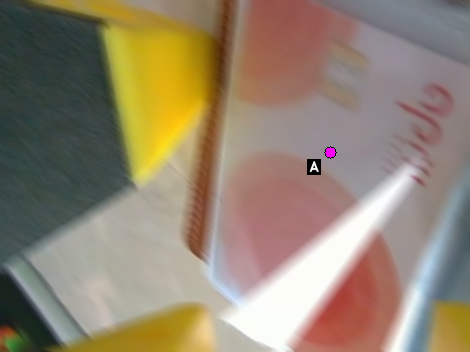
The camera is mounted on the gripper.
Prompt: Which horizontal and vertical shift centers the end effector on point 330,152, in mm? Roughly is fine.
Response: right by 2 mm and up by 24 mm

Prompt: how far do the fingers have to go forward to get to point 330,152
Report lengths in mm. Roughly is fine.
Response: 25 mm

